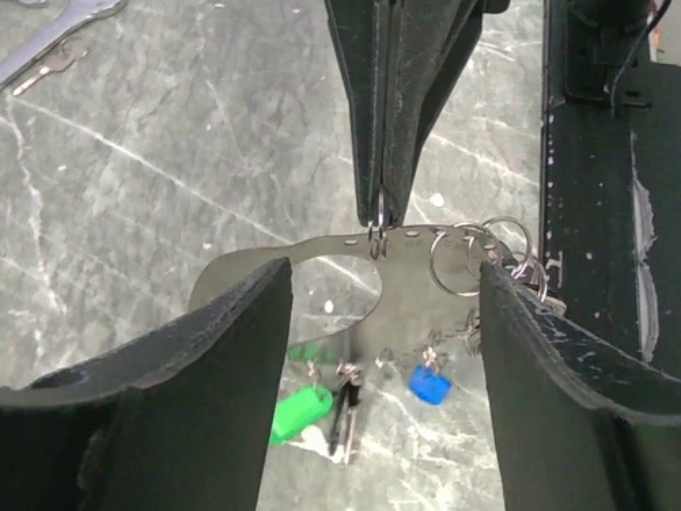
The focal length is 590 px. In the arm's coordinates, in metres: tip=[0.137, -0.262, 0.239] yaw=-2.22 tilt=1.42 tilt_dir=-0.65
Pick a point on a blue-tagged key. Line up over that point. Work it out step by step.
Blue-tagged key: pixel (428, 385)
Going straight down, the gripper lands at: (398, 426)
Offset right in the picture ≈ 0.018 m
Offset up in the picture ≈ 0.021 m
Picture right, in the arm's axes = (cos(yaw), sin(yaw)) = (cos(-2.22), sin(-2.22)) = (-0.605, -0.797)
Picture up, in the arm's axes = (-sin(yaw), cos(yaw)) = (0.797, -0.605)
Move = offset right × picture right + offset up × picture up = 0.018 × (-0.605, -0.797) + 0.021 × (0.797, -0.605) = (0.006, -0.027) m
Target = tip + move = (0.137, -0.262) + (0.006, -0.027) = (0.143, -0.289) m
Distance to move = √(0.006² + (-0.027)²) = 0.028 m
Lined up before moving (within 0.02 m)? 0.028 ≥ 0.02, so no
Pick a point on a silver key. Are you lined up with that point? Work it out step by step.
Silver key: pixel (68, 52)
Going straight down, the gripper lands at: (398, 426)
Offset right in the picture ≈ -0.274 m
Offset up in the picture ≈ 0.284 m
Picture right, in the arm's axes = (cos(yaw), sin(yaw)) = (cos(-2.22), sin(-2.22)) = (-0.605, -0.797)
Picture up, in the arm's axes = (-sin(yaw), cos(yaw)) = (0.797, -0.605)
Move = offset right × picture right + offset up × picture up = -0.274 × (-0.605, -0.797) + 0.284 × (0.797, -0.605) = (0.392, 0.047) m
Target = tip + move = (0.137, -0.262) + (0.392, 0.047) = (0.529, -0.215) m
Distance to move = √(0.392² + 0.047²) = 0.395 m
Lined up (within 0.02 m)? 0.395 ≥ 0.02, so no
